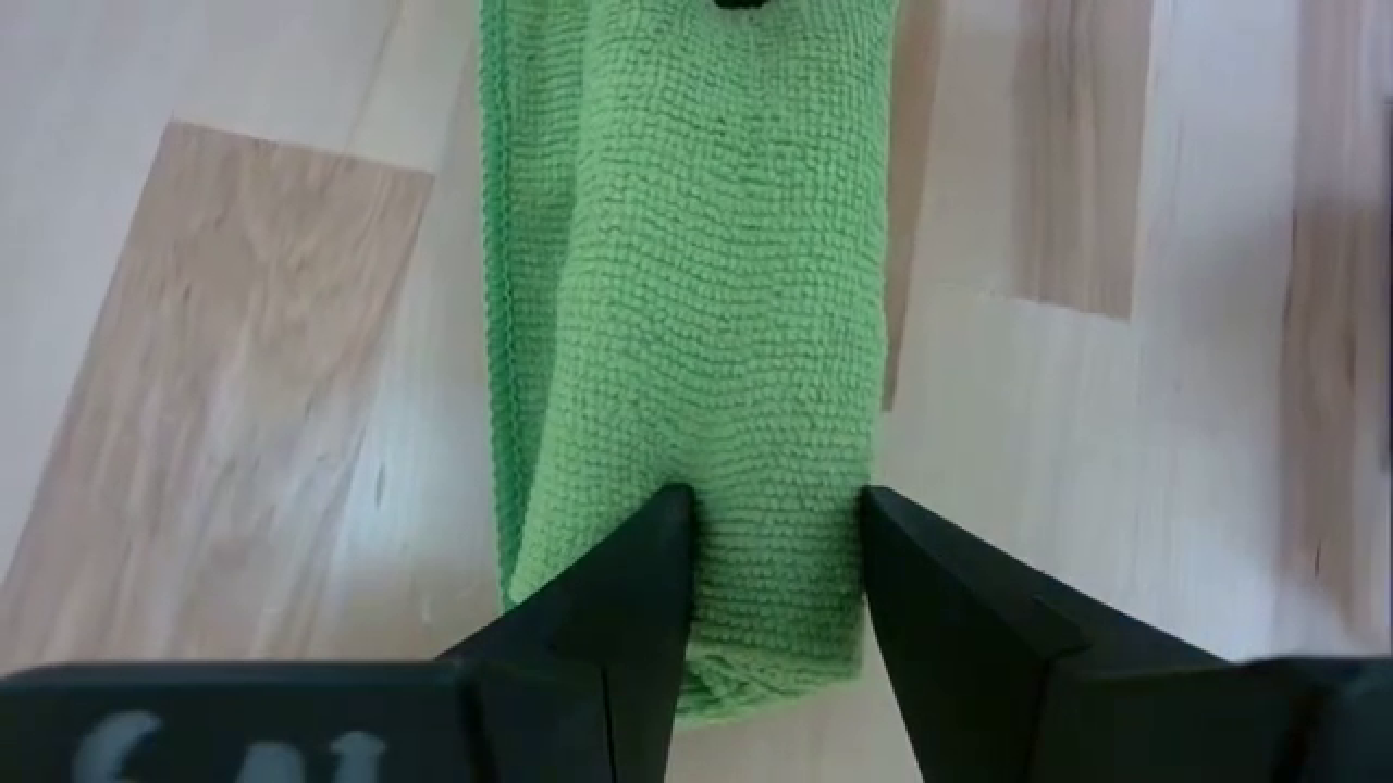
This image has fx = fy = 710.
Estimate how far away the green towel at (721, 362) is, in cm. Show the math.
Actual size ≈ 5.9 cm
Edge pixels: (490, 362), (882, 362)
Size in the image = 882 - 490 = 392 px
Depth = focal length × actual size / size in the image = 710 × 5.9 / 392 = 10.7 cm
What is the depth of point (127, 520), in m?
0.108
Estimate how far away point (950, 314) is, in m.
0.125
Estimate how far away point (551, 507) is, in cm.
9.8
